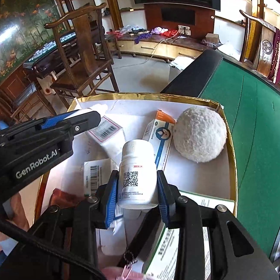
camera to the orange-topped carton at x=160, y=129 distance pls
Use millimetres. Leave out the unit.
174
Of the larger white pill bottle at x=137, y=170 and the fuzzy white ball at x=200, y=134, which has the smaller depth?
larger white pill bottle
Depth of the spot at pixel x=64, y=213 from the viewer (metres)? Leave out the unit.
0.065
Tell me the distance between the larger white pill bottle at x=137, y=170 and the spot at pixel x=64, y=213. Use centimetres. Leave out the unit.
6.2
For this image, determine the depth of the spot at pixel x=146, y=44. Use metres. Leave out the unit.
1.496
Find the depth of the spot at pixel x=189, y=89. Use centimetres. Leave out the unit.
24.4
